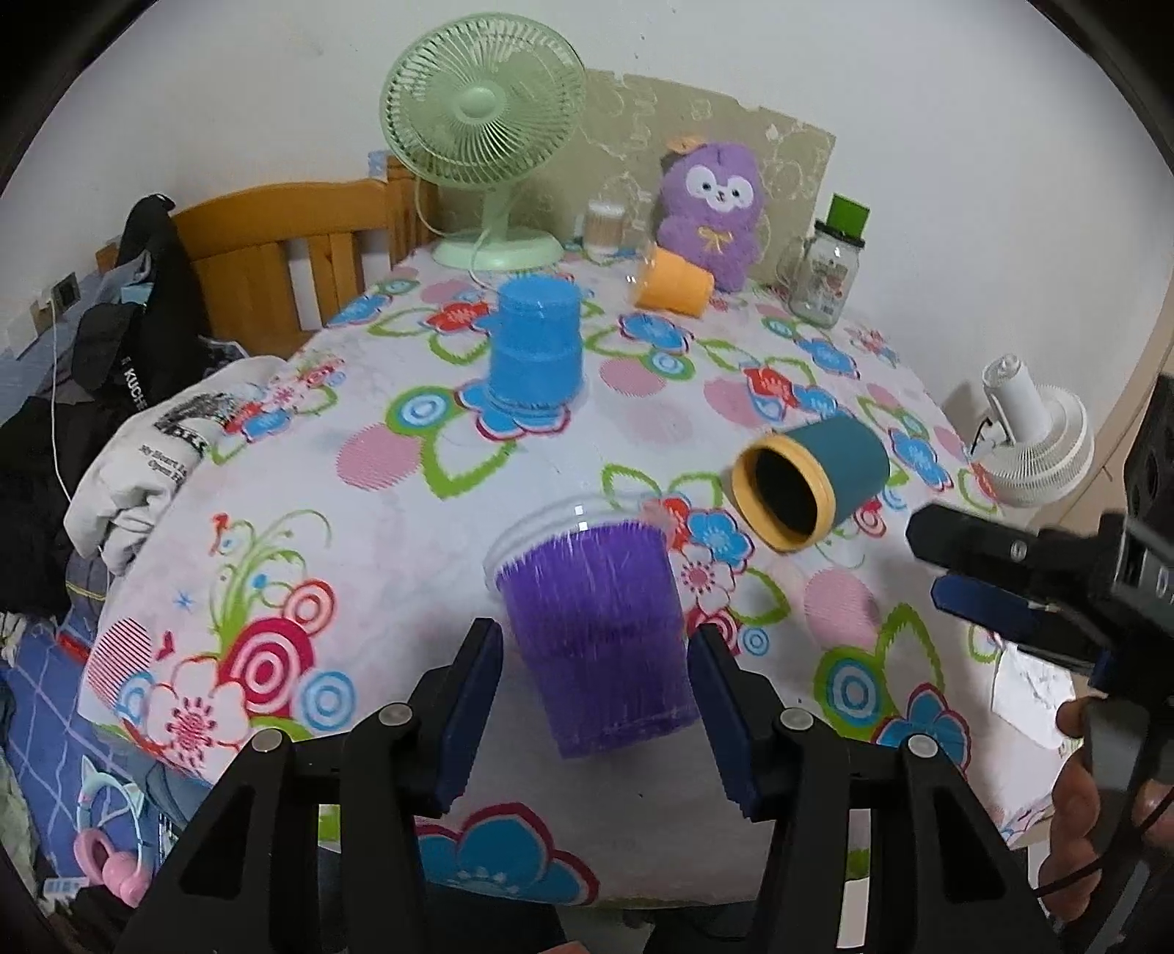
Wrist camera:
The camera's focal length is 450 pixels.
<question>How far does the camera sit from the orange cup at pixel [673, 283]? Report lengths in inches. Digits only.</question>
<answer>16.2</answer>
<question>Give the depth of the purple ribbed cup at pixel [599, 632] relative to the camera. Report lengths in inches. Digits only.</question>
<answer>5.2</answer>
<question>Please tell me the depth of the purple plush toy at pixel [710, 210] as seen from the camera. Report lengths in inches. Digits only.</question>
<answer>18.3</answer>
<question>depth check: the blue cup at pixel [536, 349] vs the green fan at pixel [481, 133], which is farther</question>
<answer>green fan</answer>
<question>Jaw opening for the purple ribbed cup at pixel [599, 632]? Report lengths in inches. Digits only.</question>
<answer>2.1</answer>
